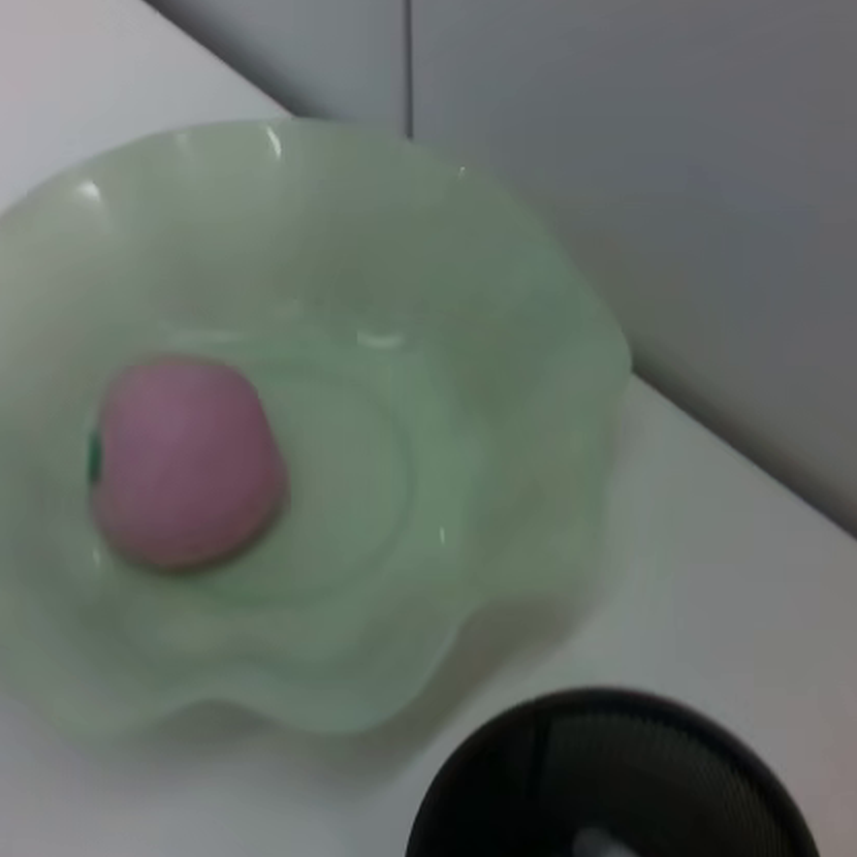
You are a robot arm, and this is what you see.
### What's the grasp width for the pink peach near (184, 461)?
57 mm

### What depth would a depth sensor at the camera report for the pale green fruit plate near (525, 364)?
399 mm

